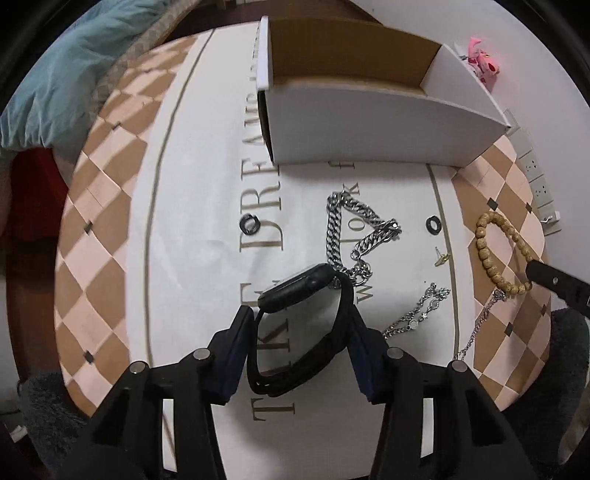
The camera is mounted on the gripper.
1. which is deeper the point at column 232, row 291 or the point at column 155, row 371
The point at column 232, row 291
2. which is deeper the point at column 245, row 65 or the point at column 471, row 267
The point at column 245, row 65
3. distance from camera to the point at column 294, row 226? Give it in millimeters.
Roughly 146 millimetres
